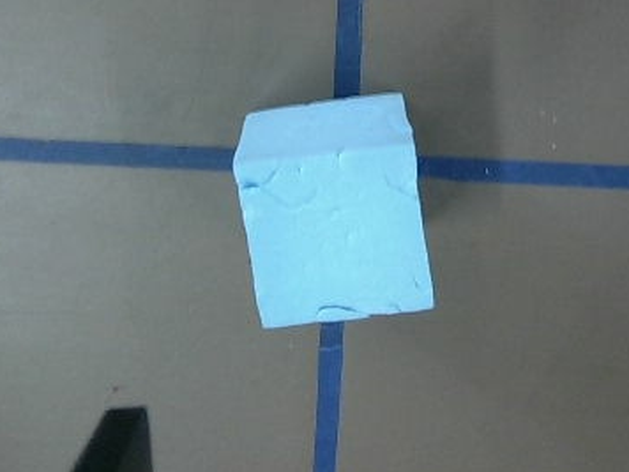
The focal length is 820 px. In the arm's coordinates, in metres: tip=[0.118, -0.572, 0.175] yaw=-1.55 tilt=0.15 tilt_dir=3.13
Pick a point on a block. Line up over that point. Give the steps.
Block: pixel (324, 170)
Spot straight below the gripper: (371, 212)
Gap right in the image ~ -0.016 m
Gap up in the image ~ 0.014 m
Image right, in the arm's axes = (cos(yaw), sin(yaw)) = (cos(-1.55), sin(-1.55)) = (0.021, -1.000)
Image up, in the arm's axes = (-sin(yaw), cos(yaw)) = (1.000, 0.021)
Move = gap right * image right + gap up * image up = -0.016 * (0.021, -1.000) + 0.014 * (1.000, 0.021) = (0.014, 0.016) m
Target = tip + move = (0.118, -0.572) + (0.014, 0.016) = (0.132, -0.556) m
Distance to move = sqrt(0.014**2 + 0.016**2) = 0.021 m
Lined up before moving (within 0.02 m)? 0.021 >= 0.02, so no
